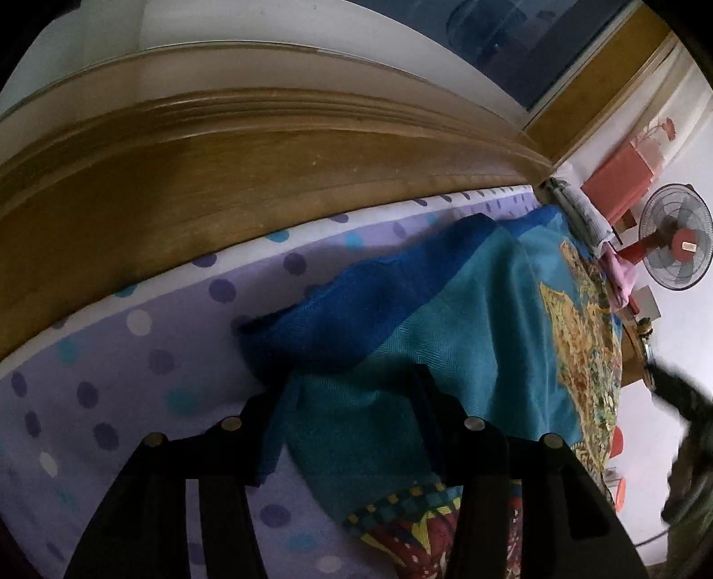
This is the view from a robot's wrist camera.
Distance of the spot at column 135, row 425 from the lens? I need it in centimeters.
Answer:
7.7cm
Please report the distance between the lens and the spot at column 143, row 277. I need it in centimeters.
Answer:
10.4cm
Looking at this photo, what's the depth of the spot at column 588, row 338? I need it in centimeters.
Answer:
29.1cm
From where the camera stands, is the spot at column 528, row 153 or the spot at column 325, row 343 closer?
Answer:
The spot at column 325, row 343
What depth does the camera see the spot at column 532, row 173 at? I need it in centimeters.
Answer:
39.6cm
